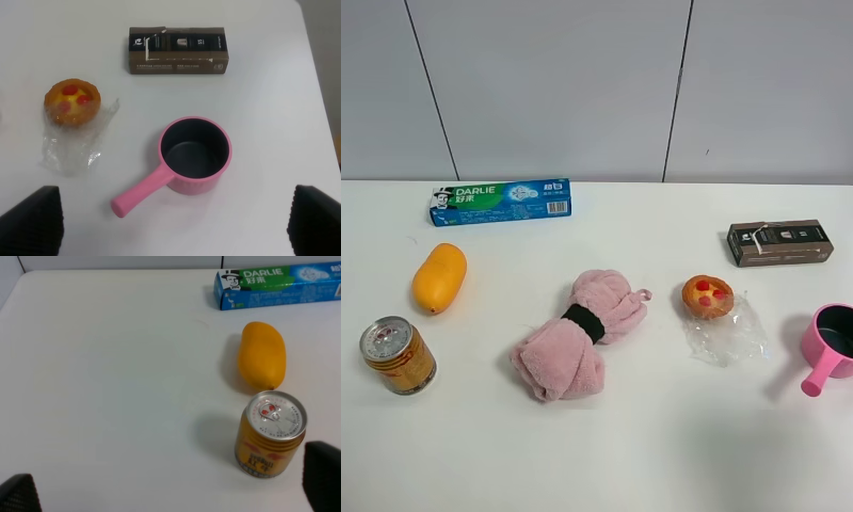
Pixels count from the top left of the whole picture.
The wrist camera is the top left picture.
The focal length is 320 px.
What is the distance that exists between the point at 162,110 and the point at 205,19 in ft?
0.667

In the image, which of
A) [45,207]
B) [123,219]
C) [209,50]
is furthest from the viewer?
[209,50]

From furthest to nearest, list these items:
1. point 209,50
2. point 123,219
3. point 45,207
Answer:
point 209,50, point 123,219, point 45,207

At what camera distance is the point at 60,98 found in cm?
39.3

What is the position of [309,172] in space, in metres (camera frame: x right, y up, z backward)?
(0.167, -0.050, -0.385)

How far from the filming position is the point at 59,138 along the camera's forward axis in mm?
398

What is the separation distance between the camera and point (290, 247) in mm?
335

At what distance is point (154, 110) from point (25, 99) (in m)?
0.173

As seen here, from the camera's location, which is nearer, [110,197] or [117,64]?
[110,197]

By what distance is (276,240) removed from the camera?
13.37 inches

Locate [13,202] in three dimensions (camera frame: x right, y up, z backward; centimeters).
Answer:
(-17.1, -7.9, -35.5)

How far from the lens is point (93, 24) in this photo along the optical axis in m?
0.524

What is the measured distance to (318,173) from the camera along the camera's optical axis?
0.385 m

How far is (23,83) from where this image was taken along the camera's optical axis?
45.1 centimetres

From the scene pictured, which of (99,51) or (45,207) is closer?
(45,207)

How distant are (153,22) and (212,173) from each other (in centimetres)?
28.5

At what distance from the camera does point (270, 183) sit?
0.376 meters

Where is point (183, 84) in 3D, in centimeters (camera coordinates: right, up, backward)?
(1.9, 6.5, -45.9)

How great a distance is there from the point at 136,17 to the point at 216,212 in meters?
0.348

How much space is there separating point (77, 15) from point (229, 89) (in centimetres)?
28.1

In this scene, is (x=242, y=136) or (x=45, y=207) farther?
(x=242, y=136)

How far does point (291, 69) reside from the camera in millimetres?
479

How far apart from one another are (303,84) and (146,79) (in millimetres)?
225
